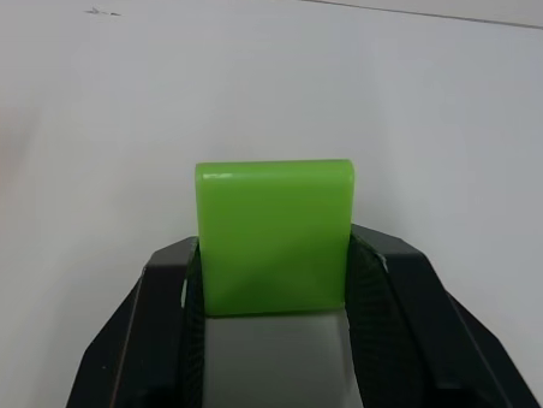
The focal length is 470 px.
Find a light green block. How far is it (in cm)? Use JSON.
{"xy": [275, 236], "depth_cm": 8.7}
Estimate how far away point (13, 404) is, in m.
0.084
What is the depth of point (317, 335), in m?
0.094
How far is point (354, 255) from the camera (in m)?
0.086
